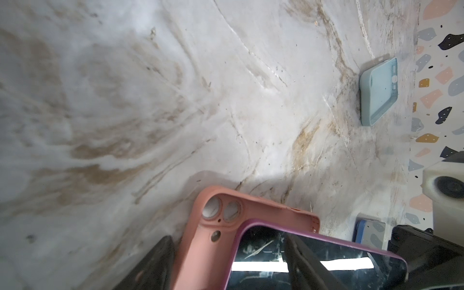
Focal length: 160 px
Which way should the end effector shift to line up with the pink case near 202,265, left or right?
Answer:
Left.
